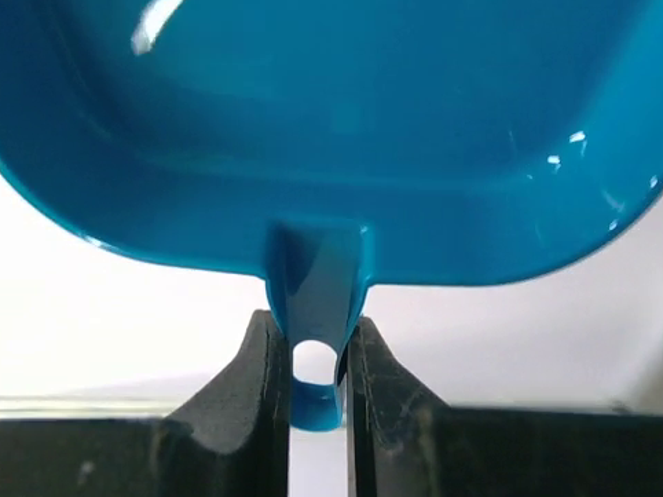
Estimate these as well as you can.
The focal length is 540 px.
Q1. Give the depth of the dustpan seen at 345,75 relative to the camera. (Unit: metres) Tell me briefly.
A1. The depth at the dustpan seen at 345,75 is 0.106 m.

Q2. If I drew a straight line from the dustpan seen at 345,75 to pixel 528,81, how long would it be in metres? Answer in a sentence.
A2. The distance from the dustpan seen at 345,75 to pixel 528,81 is 0.035 m.

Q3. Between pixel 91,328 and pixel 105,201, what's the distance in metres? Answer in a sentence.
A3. Taking depth into account, pixel 91,328 and pixel 105,201 are 0.581 m apart.

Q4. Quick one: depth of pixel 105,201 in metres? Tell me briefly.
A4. The depth of pixel 105,201 is 0.111 m.

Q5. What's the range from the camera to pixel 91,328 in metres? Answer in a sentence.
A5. The distance between the camera and pixel 91,328 comes out to 0.632 m.

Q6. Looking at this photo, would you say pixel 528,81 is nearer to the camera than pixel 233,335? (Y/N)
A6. Y

